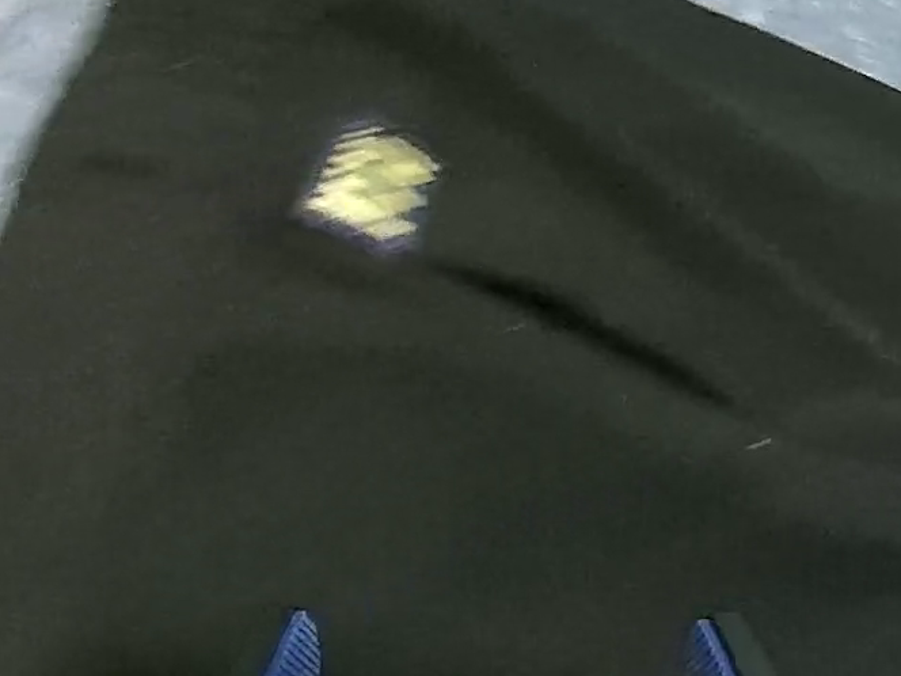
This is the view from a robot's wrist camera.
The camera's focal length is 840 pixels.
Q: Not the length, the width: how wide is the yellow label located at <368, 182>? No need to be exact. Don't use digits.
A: three centimetres
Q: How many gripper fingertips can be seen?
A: Two gripper fingertips can be seen.
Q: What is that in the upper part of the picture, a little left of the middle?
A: It is a blurry pale yellow patch with a purplish edge, possibly a print or label.
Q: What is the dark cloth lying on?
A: It is lying on a pale, greyish-white surface.
